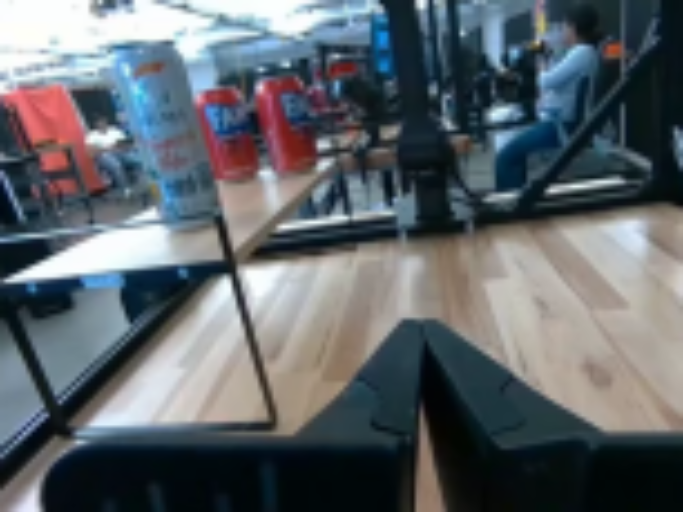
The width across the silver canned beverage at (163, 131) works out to 0.06 metres.
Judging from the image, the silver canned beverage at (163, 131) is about 0.15 metres long.
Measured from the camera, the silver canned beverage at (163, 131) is 0.41 metres away.
